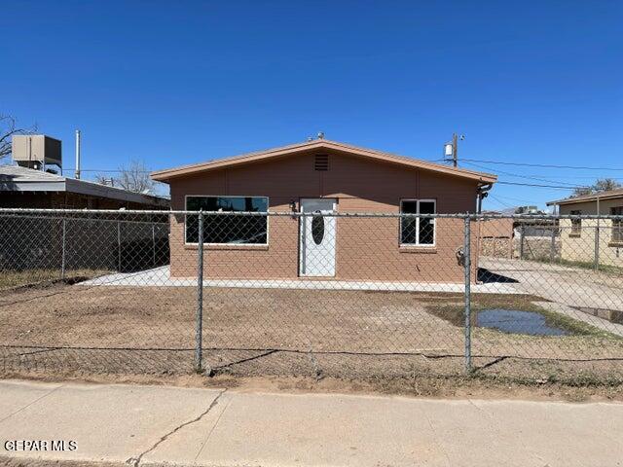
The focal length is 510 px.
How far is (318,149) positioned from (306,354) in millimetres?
8442

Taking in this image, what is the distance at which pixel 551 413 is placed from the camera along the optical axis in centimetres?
431

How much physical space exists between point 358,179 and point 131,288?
637 centimetres

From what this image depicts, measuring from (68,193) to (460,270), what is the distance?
1102cm

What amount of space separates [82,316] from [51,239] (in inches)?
285

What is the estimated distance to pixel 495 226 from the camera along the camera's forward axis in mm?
33938

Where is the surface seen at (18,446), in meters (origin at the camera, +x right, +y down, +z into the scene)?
(-2.05, 1.49, 3.61)

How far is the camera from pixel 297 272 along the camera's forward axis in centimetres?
1381

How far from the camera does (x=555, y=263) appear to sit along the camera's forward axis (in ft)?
76.0

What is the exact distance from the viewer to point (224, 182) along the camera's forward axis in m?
13.9

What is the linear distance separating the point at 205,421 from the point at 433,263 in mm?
10570

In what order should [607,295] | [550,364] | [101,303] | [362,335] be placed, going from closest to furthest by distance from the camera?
[550,364]
[362,335]
[101,303]
[607,295]

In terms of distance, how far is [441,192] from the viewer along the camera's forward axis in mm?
13805

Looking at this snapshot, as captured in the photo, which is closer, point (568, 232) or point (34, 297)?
point (34, 297)

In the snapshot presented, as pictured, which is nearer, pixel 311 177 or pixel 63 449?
pixel 63 449

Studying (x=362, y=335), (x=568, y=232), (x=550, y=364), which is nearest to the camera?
(x=550, y=364)

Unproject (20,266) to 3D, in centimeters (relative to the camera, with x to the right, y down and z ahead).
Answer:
(-798, 90, 1410)

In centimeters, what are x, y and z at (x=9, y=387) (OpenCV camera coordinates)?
(-277, 141, 470)

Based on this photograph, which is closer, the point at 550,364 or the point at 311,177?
the point at 550,364

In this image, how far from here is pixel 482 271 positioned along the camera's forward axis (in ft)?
58.1

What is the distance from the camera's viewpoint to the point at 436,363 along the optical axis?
5.58 m

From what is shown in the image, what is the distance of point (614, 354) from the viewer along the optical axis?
608 centimetres

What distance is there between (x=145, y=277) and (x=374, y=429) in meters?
11.2
